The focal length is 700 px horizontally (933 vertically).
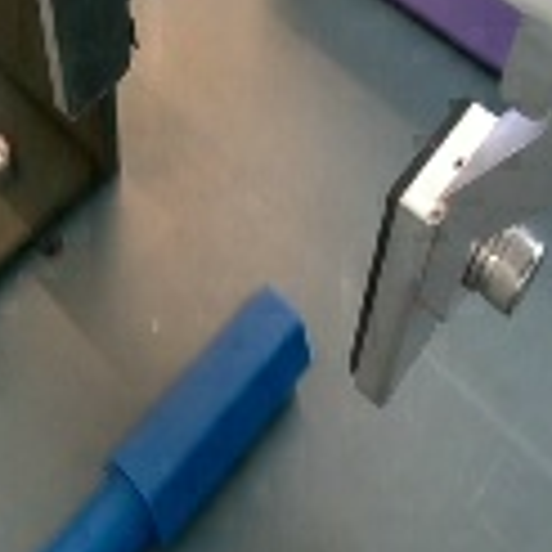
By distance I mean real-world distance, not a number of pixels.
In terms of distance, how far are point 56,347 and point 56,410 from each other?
1.6 cm

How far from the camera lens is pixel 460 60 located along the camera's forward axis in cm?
27.3

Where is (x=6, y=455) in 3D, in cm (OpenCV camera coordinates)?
(-7.1, 3.5, 17.6)

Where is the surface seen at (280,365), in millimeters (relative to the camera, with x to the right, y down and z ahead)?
(1, 17, 180)

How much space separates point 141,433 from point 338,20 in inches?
6.40

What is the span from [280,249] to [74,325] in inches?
2.58

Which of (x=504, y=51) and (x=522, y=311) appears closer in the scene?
(x=522, y=311)

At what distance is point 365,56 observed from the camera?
0.269m

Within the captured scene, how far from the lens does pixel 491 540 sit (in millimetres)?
182

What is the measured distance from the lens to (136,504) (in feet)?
0.514

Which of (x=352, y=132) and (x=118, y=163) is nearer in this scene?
(x=118, y=163)

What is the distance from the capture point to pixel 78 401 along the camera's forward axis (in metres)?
0.186

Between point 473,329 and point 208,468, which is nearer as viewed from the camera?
point 208,468

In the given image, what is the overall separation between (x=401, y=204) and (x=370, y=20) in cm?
18.3

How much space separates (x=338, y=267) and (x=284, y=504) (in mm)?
63

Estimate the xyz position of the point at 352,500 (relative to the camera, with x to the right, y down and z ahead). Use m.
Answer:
(0.019, 0.044, 0.183)

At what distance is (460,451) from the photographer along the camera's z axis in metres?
0.194

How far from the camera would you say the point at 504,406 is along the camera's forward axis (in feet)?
0.664

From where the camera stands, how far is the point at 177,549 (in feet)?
0.557

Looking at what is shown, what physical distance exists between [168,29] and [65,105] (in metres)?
0.102

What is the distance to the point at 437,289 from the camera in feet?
0.372

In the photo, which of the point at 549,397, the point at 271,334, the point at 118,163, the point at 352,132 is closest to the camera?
the point at 271,334

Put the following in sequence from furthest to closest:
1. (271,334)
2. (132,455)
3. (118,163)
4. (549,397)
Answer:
1. (118,163)
2. (549,397)
3. (271,334)
4. (132,455)
